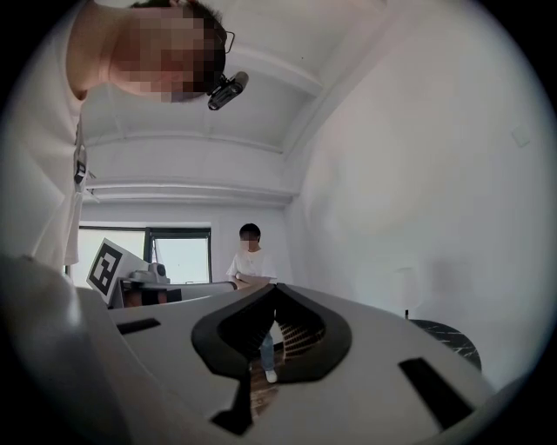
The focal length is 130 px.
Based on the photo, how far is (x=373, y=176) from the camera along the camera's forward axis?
2.568 feet

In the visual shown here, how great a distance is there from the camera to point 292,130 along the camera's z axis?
5.910ft

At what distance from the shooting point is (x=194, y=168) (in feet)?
5.144

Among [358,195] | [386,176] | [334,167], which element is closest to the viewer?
[386,176]

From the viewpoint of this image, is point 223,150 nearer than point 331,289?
No

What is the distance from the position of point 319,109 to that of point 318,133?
33.9cm

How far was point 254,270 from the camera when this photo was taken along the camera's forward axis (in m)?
1.194

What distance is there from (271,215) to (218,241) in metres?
0.830

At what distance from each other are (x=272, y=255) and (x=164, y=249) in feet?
5.030

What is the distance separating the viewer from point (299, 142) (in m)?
1.620

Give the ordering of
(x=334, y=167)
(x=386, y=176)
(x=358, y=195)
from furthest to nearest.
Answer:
1. (x=334, y=167)
2. (x=358, y=195)
3. (x=386, y=176)

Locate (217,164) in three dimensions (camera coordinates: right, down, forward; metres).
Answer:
(-0.890, -0.825, 1.712)

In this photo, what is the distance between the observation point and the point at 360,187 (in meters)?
0.885

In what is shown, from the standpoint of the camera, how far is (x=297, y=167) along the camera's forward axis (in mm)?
1684

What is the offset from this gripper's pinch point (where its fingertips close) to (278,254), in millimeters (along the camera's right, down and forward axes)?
(7, 404, 1712)

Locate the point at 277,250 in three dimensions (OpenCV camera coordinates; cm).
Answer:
(-2.5, 40.7, 182.3)

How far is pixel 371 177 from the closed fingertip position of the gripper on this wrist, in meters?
1.027

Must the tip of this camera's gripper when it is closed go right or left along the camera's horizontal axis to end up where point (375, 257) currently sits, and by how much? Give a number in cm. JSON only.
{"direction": "right", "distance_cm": 68.0}

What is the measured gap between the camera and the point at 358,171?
2.930 ft

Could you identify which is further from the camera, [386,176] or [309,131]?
[309,131]

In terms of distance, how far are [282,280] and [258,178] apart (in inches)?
59.48

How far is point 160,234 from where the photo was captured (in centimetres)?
144.9

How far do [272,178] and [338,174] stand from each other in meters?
1.163

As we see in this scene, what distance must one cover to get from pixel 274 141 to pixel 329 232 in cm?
192.5

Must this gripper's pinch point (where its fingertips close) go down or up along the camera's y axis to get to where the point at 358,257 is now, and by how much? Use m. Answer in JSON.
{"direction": "down", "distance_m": 0.225}

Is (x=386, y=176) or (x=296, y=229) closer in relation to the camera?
(x=386, y=176)

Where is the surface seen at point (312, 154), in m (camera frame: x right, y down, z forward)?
(0.386, -0.771, 1.381)
